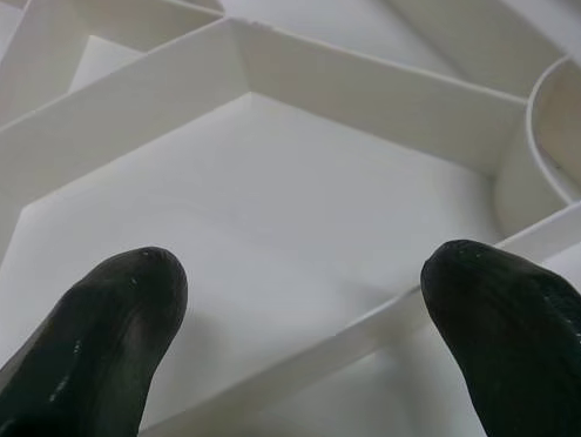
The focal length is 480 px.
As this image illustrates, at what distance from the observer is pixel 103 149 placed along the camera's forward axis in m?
0.170

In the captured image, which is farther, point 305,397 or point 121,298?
point 305,397

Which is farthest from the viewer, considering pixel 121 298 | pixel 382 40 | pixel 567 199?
pixel 382 40

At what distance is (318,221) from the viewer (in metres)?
0.149

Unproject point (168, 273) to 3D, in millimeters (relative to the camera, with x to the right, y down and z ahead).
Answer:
(-23, 11, 89)

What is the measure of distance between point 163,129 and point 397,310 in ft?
0.363

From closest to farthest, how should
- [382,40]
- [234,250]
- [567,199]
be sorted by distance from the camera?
[567,199], [234,250], [382,40]

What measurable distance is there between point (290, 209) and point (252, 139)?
3.4cm

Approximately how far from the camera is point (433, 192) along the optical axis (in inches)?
5.92

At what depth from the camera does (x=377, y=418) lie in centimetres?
11.4

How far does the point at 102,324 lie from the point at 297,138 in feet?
0.385

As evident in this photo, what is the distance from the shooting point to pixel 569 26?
0.166 meters

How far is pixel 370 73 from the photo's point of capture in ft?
0.492

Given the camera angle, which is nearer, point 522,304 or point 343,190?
point 522,304

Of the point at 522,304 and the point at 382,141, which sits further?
the point at 382,141

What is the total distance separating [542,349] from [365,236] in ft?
0.268

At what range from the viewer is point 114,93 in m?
0.158

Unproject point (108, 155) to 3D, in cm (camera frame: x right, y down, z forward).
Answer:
(-6.8, -2.3, 17.3)

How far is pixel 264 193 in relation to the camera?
15.8 cm

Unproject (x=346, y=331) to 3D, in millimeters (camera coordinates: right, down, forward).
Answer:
(13, 27, 112)

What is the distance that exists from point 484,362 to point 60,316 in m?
0.067

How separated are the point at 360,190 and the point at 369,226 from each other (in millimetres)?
14

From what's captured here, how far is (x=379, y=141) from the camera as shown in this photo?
16.3 centimetres
